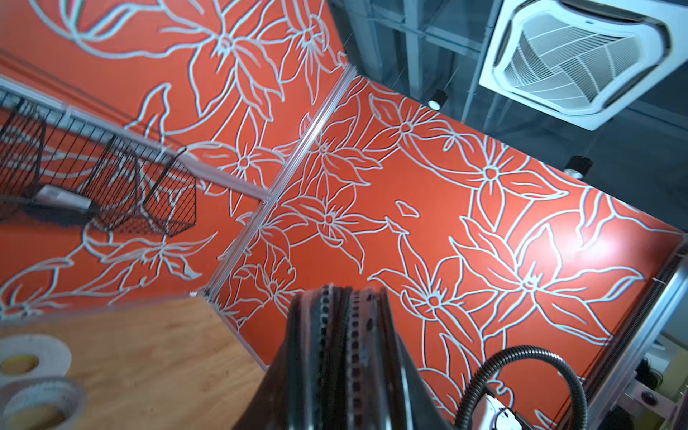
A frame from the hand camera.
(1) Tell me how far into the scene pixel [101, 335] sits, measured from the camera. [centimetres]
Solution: 52.9 cm or so.
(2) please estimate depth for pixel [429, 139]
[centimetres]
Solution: 78.6 cm or so.
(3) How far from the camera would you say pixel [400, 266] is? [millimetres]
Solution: Roughly 744 mm from the viewpoint.
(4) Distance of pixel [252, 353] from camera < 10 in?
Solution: No
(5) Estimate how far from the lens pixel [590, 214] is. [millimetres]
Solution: 623 mm.
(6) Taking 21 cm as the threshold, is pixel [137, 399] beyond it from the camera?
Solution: Yes
